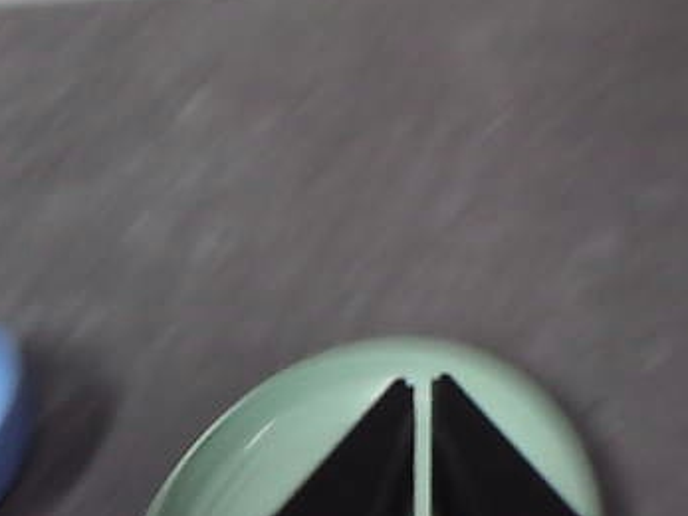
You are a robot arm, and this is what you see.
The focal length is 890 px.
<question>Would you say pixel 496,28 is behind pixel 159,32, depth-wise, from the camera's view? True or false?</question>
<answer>false</answer>
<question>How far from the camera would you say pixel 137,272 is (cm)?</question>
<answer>58.9</answer>
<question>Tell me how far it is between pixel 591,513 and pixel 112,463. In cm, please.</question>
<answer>25.2</answer>
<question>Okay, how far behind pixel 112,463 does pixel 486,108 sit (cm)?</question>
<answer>11.4</answer>
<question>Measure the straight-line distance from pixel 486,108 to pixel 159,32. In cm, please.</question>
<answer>36.5</answer>
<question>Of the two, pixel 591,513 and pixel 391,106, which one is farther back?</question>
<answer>pixel 391,106</answer>
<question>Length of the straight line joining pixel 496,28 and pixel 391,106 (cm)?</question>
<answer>11.0</answer>
